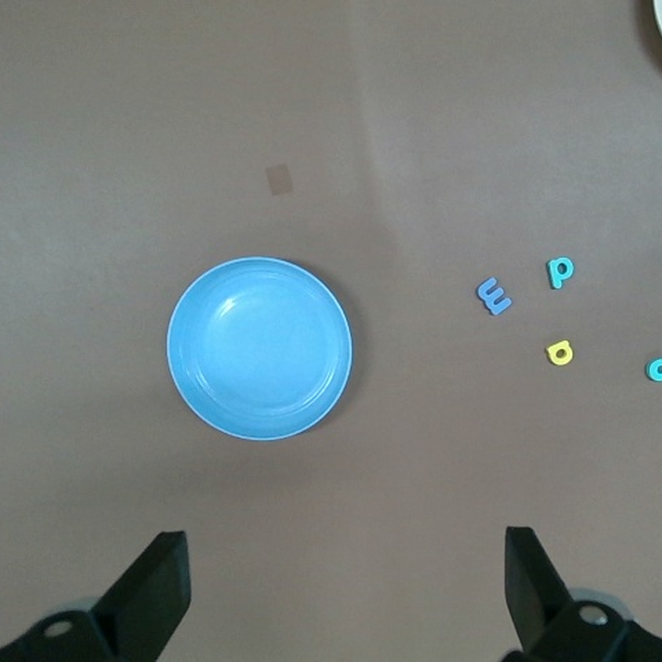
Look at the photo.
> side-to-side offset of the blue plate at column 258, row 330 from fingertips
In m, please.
left by 0.128
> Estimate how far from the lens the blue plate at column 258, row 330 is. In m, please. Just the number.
0.587
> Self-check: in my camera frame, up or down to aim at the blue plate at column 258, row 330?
up
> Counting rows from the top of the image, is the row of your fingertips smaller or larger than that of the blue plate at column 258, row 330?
larger
